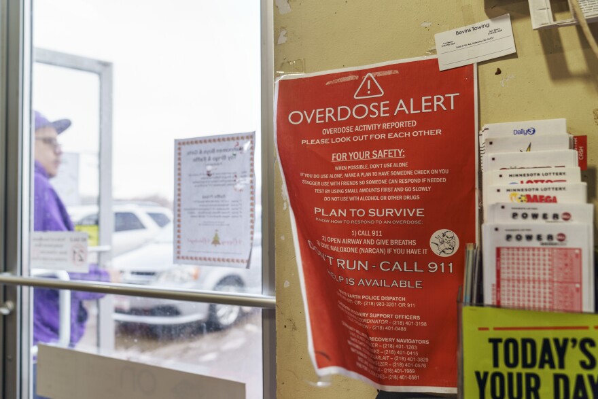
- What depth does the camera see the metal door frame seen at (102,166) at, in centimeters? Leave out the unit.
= 322.2
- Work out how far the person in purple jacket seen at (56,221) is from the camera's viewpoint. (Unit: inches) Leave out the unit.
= 132.1
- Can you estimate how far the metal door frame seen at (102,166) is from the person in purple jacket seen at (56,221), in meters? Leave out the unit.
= 0.455
